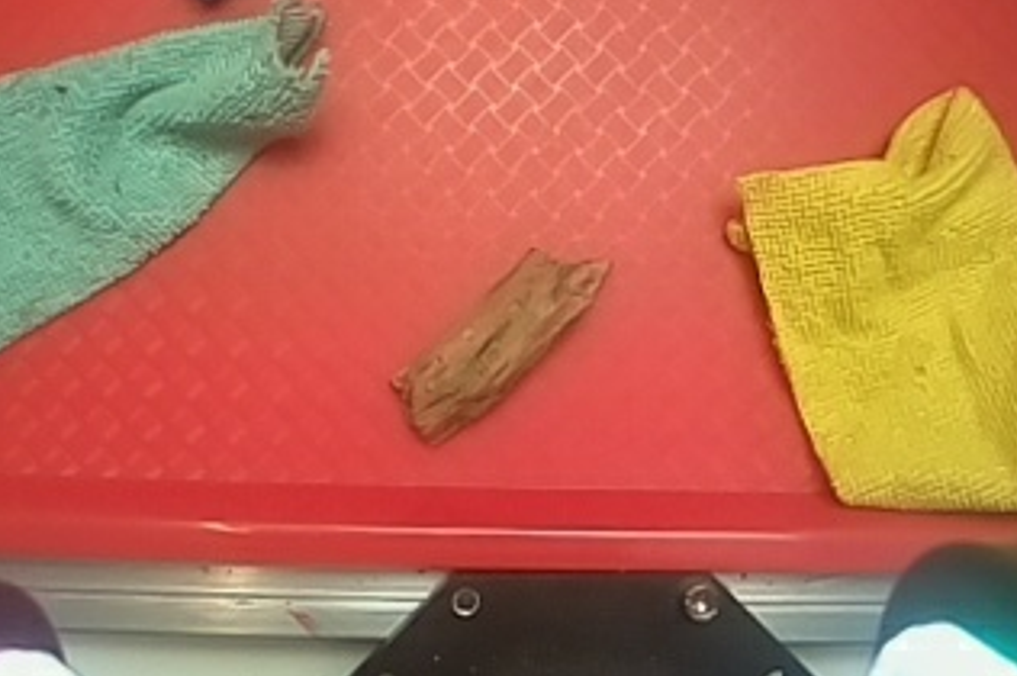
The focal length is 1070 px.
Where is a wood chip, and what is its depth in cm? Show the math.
Position in the image: (503, 342)
Edges: (411, 427), (582, 261)
Apparent size = √((582 - 411)² + (427 - 261)²) = 238 px
Physical size ≈ 6.5 cm
Depth = focal length · physical size / apparent size = 1070 · 6.5 / 238 = 29.2 cm
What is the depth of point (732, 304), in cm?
29.5
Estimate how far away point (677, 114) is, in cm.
30.0
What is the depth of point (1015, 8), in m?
0.300
